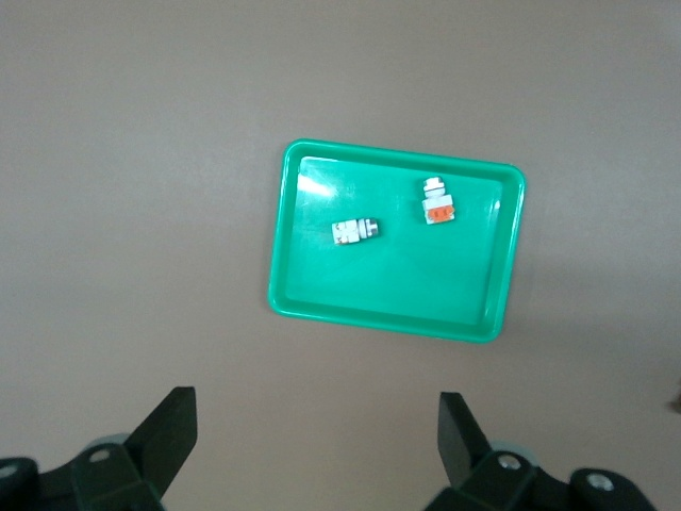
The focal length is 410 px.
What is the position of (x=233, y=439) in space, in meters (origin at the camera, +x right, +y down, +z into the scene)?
(-0.174, 0.283, 0.648)

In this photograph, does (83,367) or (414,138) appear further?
(83,367)

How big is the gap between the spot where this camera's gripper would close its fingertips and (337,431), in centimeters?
51.7

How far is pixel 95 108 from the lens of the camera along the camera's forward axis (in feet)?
1.974

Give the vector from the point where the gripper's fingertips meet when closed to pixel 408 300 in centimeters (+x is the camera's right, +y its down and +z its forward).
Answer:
(10.5, -0.2, 44.8)

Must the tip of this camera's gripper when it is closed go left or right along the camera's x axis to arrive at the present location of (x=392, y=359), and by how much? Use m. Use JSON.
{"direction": "right", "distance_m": 0.083}

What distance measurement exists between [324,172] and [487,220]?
24.6cm

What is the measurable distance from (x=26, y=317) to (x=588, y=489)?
30.68 inches

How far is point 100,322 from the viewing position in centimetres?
63.6

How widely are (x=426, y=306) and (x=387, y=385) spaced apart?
0.136 meters

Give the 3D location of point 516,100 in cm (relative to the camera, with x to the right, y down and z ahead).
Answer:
(24.3, -22.4, 57.6)

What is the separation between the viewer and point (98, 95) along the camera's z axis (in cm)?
60.0

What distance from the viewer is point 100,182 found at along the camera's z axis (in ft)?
2.011

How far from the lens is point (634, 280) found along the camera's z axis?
23.45 inches

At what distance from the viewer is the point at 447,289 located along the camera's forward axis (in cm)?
60.7

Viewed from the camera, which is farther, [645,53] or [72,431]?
[72,431]

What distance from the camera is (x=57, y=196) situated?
618 millimetres

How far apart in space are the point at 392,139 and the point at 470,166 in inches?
4.59

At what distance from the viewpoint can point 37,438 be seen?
0.661m

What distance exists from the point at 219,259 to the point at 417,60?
405mm

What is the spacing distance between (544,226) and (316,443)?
475mm

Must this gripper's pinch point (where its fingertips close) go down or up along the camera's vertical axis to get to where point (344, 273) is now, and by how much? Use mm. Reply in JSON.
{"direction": "up", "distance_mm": 43}

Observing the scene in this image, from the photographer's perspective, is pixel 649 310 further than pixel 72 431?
No

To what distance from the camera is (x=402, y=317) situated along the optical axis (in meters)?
0.610

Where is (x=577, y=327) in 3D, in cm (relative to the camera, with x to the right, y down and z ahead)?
(34.5, 10.0, 60.6)
